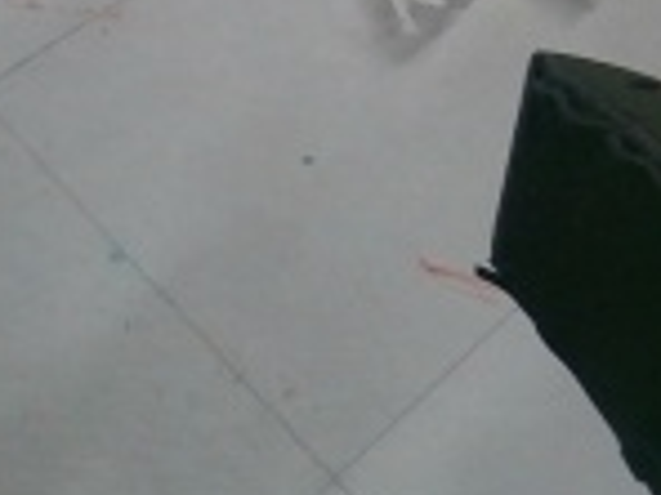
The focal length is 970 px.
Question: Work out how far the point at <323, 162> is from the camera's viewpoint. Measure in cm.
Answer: 17.8 centimetres.

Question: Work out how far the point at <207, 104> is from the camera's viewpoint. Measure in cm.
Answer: 17.9 centimetres.

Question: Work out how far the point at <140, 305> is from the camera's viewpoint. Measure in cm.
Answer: 15.8 centimetres.

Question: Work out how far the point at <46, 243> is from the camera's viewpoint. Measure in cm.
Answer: 15.9 centimetres.

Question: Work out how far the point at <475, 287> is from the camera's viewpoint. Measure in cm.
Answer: 17.3 centimetres.

